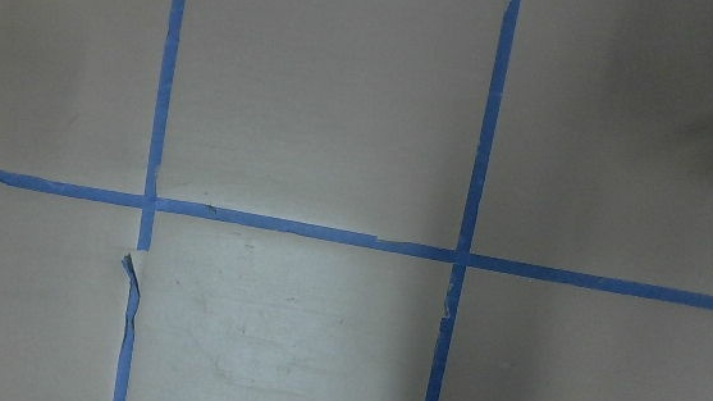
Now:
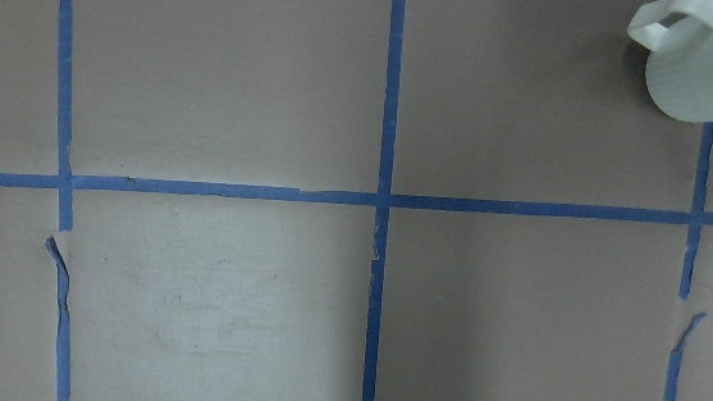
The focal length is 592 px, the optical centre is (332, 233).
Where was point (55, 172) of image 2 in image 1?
[141, 192]
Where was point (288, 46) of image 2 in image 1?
[384, 95]
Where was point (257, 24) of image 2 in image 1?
[356, 70]
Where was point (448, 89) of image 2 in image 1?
[542, 154]
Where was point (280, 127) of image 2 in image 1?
[366, 173]
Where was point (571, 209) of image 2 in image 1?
[658, 292]
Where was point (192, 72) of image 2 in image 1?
[286, 110]
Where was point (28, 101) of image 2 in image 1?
[125, 121]
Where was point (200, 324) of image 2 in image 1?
[260, 359]
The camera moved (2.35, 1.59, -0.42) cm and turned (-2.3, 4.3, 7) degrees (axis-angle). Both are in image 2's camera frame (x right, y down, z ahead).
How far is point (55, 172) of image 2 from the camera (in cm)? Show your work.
In image 1: (141, 192)
Lens distortion: small
Corrected for the turn = (141, 192) rotated by (2.3, -4.3, -7) degrees = (85, 194)
Shift in x = 85 - 55 = 30 px
Pixels from centre = 85 - 332 = -247 px
Depth = (focal length * move right - pixels from centre * move ahead) / shift = (592 * 2.35 - (-247) * (-0.42)) / 30 = (1391.2 - 103.74) / 30 = 1287.46 / 30 = 42.9 cm
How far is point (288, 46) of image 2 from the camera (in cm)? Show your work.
In image 1: (384, 95)
Lens distortion: small
Corrected for the turn = (384, 95) rotated by (2.3, -4.3, -7) degrees = (321, 67)
Shift in x = 321 - 288 = 33 px
Pixels from centre = 321 - 332 = -11 px
Depth = (focal length * move right - pixels from centre * move ahead) / shift = (592 * 2.35 - (-11) * (-0.42)) / 33 = (1391.2 - 4.62) / 33 = 1386.58 / 33 = 42.0 cm
